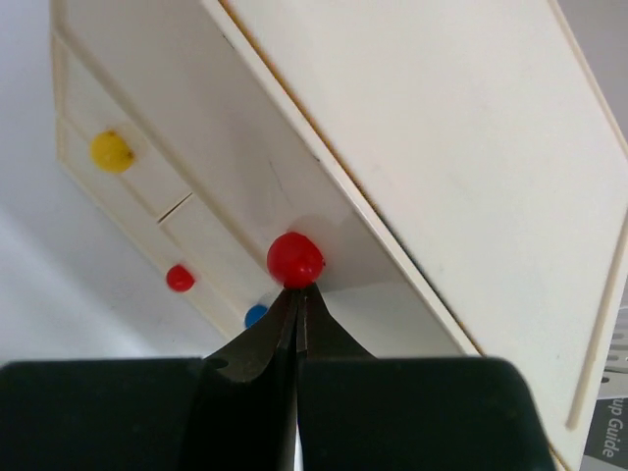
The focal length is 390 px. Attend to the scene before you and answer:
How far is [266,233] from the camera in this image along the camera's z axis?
14.3 cm

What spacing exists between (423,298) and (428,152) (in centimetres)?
4.3

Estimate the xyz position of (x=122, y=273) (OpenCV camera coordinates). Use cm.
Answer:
(-14.0, 2.5, 27.9)

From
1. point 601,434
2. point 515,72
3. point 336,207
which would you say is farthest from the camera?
point 601,434

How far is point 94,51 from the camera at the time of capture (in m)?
0.13

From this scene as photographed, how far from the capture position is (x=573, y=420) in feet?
0.44

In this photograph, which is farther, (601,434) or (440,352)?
(601,434)

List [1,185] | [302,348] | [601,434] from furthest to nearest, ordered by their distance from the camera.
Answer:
[601,434]
[1,185]
[302,348]

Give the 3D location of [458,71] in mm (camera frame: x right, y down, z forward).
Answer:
(48, -56, 130)

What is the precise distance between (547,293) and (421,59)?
9.3cm

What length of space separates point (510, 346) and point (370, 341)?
0.168 ft

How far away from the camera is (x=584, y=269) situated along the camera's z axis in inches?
6.24

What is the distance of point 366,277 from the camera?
12.1 cm

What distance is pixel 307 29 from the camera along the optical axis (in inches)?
3.73

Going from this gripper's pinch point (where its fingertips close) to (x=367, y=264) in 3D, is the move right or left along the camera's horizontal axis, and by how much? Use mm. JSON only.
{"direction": "right", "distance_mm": 21}

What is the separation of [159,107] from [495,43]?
0.12 m

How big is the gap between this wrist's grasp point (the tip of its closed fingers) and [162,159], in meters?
0.08

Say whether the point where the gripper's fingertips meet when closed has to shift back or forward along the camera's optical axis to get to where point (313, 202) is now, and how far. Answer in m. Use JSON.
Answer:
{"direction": "back", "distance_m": 0.038}

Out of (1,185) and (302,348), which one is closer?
(302,348)

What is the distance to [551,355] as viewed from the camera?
5.31 inches

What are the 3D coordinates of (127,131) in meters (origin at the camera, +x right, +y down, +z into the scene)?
(-0.079, -0.044, 0.161)

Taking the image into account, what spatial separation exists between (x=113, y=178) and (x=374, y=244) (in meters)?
0.17

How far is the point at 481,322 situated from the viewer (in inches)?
4.54

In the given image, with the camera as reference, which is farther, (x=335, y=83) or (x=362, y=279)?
(x=362, y=279)

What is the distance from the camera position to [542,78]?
0.16 m

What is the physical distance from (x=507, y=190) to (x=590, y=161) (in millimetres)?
76

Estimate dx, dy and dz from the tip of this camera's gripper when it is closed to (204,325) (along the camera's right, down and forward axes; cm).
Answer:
(-8.3, 5.0, 15.7)
